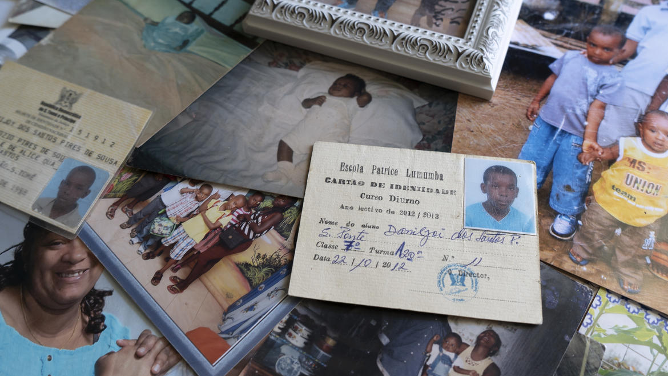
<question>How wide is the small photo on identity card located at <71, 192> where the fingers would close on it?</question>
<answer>Best guess: 0.022 meters.</answer>
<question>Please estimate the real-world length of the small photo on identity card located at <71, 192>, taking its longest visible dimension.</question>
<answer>That's around 0.032 meters.</answer>
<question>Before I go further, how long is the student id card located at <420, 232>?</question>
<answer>0.101 meters, roughly.</answer>
